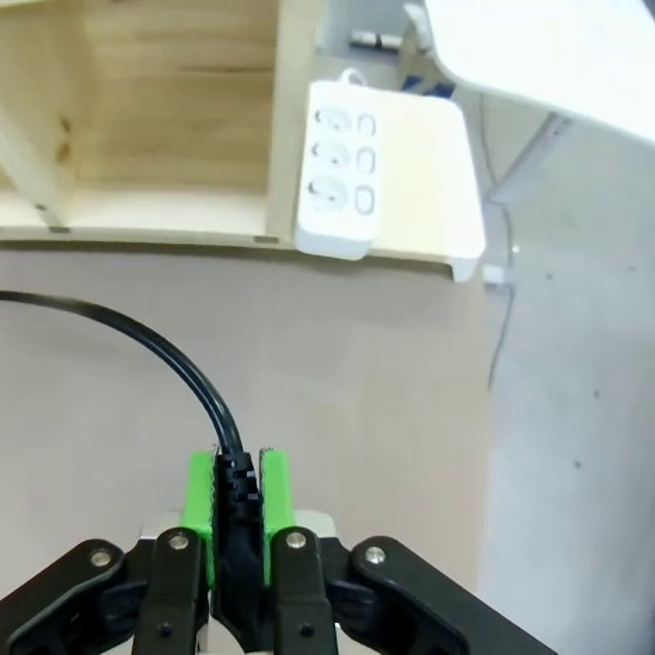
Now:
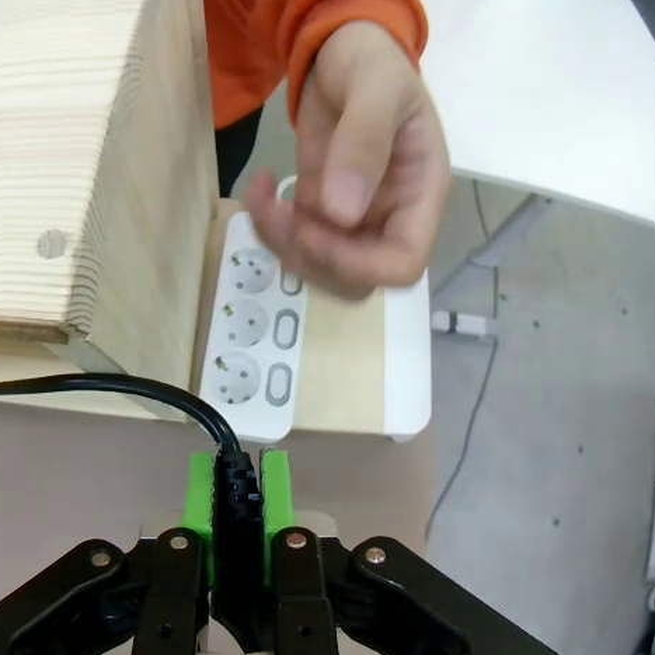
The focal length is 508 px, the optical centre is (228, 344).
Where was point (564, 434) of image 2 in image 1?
[580, 379]
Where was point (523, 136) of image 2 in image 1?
[532, 64]
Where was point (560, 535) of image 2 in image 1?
[581, 478]
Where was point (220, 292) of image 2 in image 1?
[309, 135]
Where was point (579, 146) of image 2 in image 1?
[580, 75]
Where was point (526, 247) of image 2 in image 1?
[536, 205]
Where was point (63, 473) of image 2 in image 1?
[157, 310]
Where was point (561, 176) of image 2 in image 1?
[567, 95]
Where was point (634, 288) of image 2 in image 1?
[639, 247]
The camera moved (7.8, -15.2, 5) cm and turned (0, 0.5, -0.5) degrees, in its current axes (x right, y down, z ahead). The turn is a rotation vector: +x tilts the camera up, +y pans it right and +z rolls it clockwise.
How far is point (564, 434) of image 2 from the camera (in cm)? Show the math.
In image 1: (580, 379)
Lens distortion: too large to triangulate
Depth by eye ≈ 128.4 cm
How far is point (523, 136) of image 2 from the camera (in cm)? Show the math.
In image 1: (532, 64)
Lens distortion: too large to triangulate
Depth by eye ≈ 53.9 cm
